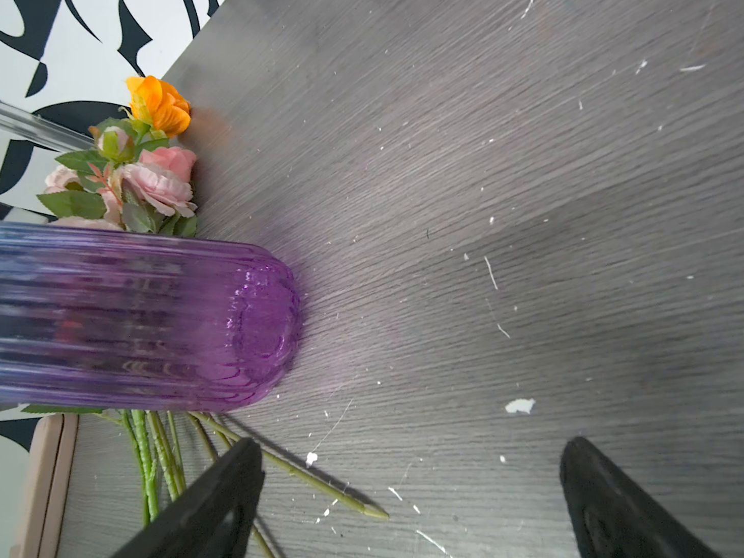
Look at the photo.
> Would shifting the gripper to the right, as the camera sees it, shrink its sideways misalignment with the purple-blue vase?
A. yes B. no
B
> Which half of the picture would contain the purple-blue vase, left or right, after a flip that keeps the left and right edges where they are?
A. right B. left
B
